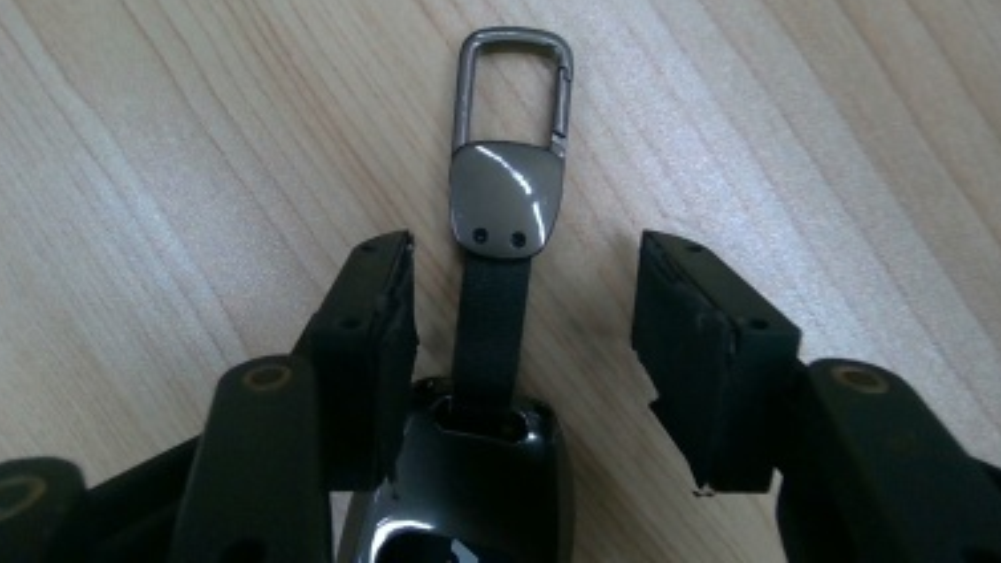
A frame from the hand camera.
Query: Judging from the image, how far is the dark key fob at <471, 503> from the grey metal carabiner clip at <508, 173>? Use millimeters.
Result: 57 mm
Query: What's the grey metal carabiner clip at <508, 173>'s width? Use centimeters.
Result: 2.1 cm
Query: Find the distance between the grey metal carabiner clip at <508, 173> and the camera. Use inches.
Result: 4.0 in
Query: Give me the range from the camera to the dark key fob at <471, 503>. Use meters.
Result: 0.097 m
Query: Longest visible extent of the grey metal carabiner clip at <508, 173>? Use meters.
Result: 0.042 m
